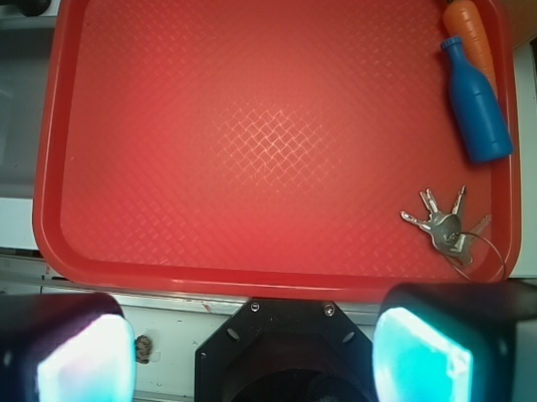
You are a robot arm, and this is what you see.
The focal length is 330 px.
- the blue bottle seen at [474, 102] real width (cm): 3.2
